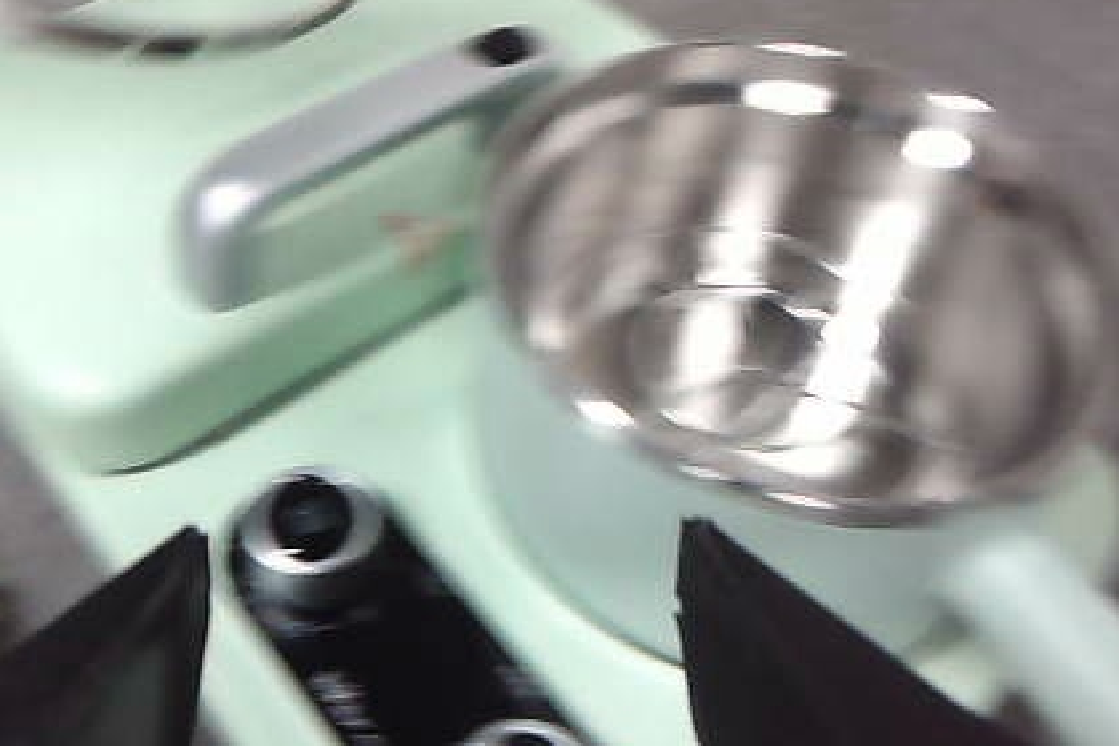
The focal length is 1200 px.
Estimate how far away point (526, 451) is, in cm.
30.1
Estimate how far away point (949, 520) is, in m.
0.25
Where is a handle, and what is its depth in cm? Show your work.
Pixel: (488, 73)
Endpoints: (184, 265), (508, 27)
Size in the image = sqrt((508 - 184)^2 + (265 - 27)^2) = 402 px
Real size: about 12.4 cm
Depth = focal length * real size / size in the image = 1200 * 12.4 / 402 = 37.0 cm
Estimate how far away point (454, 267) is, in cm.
37.8
